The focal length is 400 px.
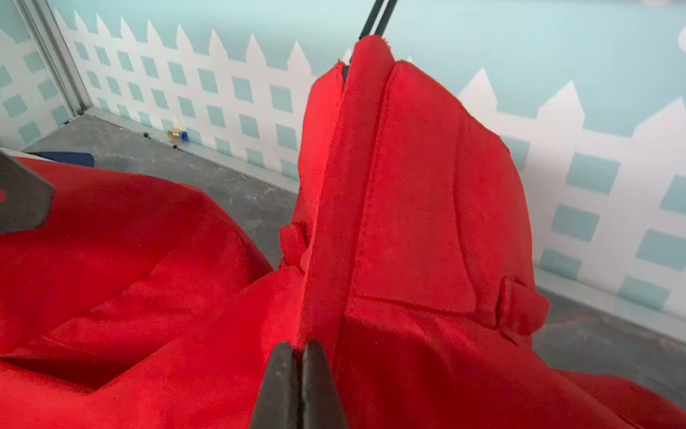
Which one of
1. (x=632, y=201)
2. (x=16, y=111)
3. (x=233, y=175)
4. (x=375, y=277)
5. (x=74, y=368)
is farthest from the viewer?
(x=16, y=111)

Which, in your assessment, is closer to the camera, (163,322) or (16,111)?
(163,322)

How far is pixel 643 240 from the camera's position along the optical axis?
40.1 cm

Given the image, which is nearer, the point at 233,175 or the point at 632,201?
the point at 632,201

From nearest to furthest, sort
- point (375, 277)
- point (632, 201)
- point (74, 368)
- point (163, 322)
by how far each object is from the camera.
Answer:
point (375, 277)
point (74, 368)
point (163, 322)
point (632, 201)

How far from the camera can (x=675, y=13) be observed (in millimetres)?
262

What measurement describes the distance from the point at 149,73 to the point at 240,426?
1.757 ft

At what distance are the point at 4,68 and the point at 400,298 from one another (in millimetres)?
757

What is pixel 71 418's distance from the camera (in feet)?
0.499

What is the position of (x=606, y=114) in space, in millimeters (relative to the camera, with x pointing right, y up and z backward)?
(205, 76, -329)

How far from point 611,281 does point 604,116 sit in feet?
0.630

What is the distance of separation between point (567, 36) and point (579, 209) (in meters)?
0.167

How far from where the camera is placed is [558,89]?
328 millimetres

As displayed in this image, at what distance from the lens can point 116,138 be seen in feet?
1.974

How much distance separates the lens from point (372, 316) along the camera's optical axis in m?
0.132

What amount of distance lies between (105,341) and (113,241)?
0.043m

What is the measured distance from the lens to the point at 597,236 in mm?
420

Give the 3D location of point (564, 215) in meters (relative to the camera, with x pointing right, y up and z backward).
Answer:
(0.211, 0.003, -0.416)

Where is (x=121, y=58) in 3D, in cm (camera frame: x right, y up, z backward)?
(-33.4, 21.9, -54.4)

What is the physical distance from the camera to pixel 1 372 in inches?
6.05

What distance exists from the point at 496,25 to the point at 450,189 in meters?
0.218

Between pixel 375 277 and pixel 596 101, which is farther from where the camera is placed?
pixel 596 101

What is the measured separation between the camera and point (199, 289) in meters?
0.210
